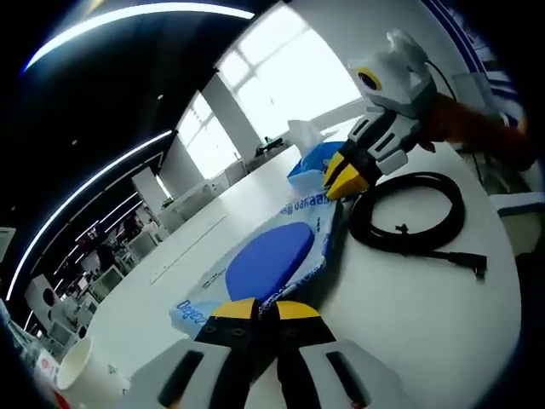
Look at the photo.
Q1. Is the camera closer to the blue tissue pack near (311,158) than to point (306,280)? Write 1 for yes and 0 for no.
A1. 0

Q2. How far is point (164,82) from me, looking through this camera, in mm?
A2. 2057 mm.

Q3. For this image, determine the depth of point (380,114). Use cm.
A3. 14.5 cm.

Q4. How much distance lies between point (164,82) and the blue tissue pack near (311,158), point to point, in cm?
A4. 338.2 cm.

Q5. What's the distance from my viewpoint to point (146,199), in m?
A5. 4.309 m.

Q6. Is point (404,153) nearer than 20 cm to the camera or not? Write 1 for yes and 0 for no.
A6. 1

